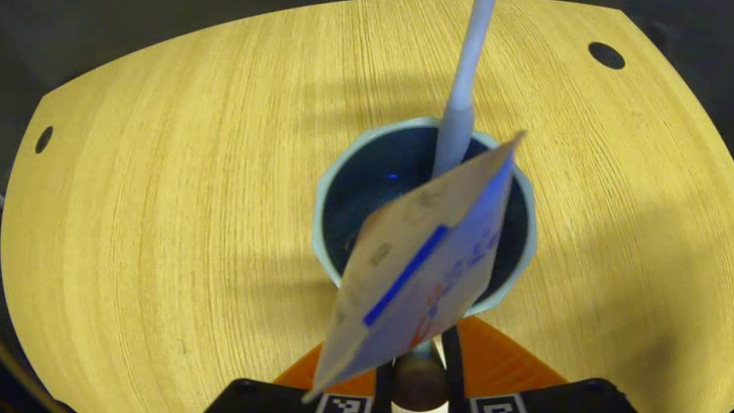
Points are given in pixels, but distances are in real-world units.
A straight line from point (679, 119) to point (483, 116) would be 26.9 cm long.
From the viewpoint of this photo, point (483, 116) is 25.4 cm away.
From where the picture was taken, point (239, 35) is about 32.6 cm away.
